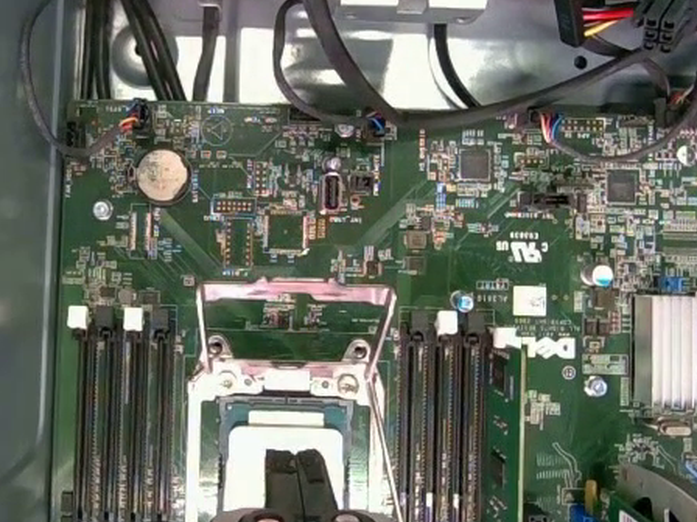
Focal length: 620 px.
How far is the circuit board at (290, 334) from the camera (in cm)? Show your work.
True size ≈ 22.5 cm
Edges: (58, 330), (632, 342)
Apparent size = √((632 - 58)² + (342 - 330)²) = 574 px
Depth = focal length × true size / apparent size = 620 × 22.5 / 574 = 24.3 cm
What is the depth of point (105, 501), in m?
0.236
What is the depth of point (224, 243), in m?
0.242
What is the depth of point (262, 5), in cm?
26.0
